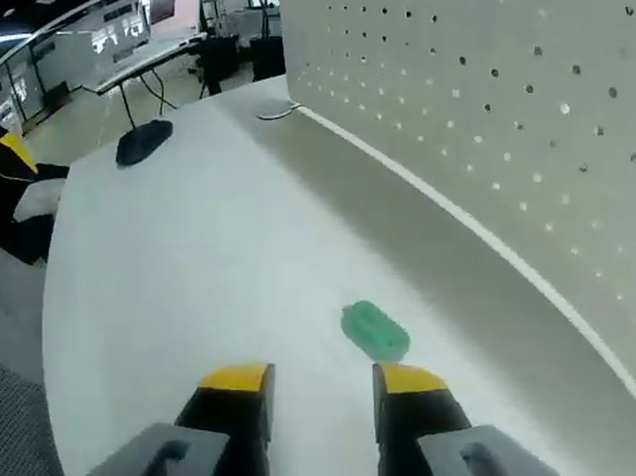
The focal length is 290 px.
1. How do the surface at x=470, y=401 and the surface at x=116, y=111 compare, which is closer to the camera?
The surface at x=470, y=401
2. How do the surface at x=374, y=7 and the surface at x=141, y=178 compare, which is closer to the camera?
The surface at x=374, y=7
3. How do the surface at x=459, y=77 and the surface at x=370, y=8 compare, which is closer to the camera?
The surface at x=459, y=77
4. So how far away from us is the surface at x=257, y=190 in this picture?
About 26.3 centimetres
5. dist the surface at x=370, y=8 to the surface at x=141, y=178?
About 31.0 centimetres
6. Measure the straight-line distance from the surface at x=257, y=190 to the surface at x=459, y=77.
About 19.9 centimetres
